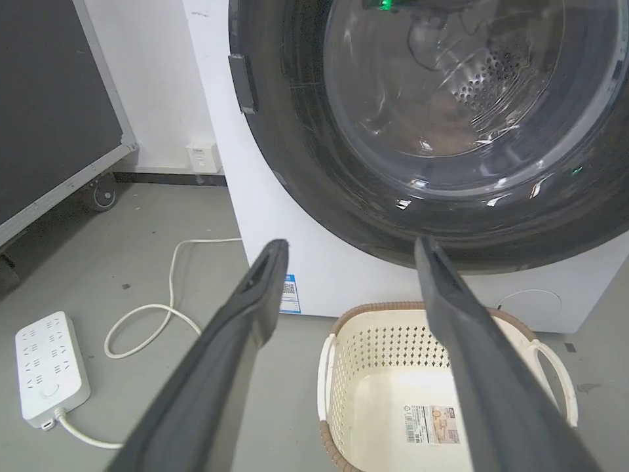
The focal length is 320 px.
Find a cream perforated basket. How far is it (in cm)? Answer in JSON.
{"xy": [385, 379], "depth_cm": 55.9}
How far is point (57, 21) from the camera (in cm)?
75.8
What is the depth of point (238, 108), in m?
0.40
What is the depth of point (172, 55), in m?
0.90
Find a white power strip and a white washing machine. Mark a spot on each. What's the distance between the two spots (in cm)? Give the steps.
White power strip: pixel (50, 364), depth ≈ 56.5 cm
White washing machine: pixel (493, 125), depth ≈ 41.5 cm
Offset across the image ≈ 83.8 cm
Depth offset = 56.5 − 41.5 = 15.0 cm
Straight-line distance = √(offset across the image² + depth offset²) = √(83.8² + 15.0²) = 85.1 cm
